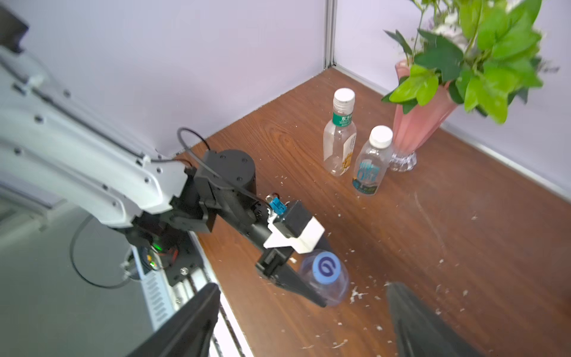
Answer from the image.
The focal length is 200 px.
Suppose the robot spins its wrist half a turn around the camera's viewing axis. Would the pink flower vase then appear left or right of the blue cap at pixel (326, 263)? -> left
Is `depth(the blue cap at pixel (326, 263)) - depth(the pink flower vase)` negative or positive? -> negative
Using top-left origin pixel coordinates, which of the pink flower vase or the blue cap at pixel (326, 263) has the minimum vertical coordinate? -> the pink flower vase
Compared with the left side of the image, does the right side show less or more of the pink flower vase? -> more
If this photo were printed on thin paper and viewed from the back against a light, which side would the white cap at pixel (381, 133) be on, left or right? -> left
If the camera focused exactly on the pink flower vase, would the blue cap at pixel (326, 263) be blurred because it lies behind the focus or in front of the focus? -> in front of the focus
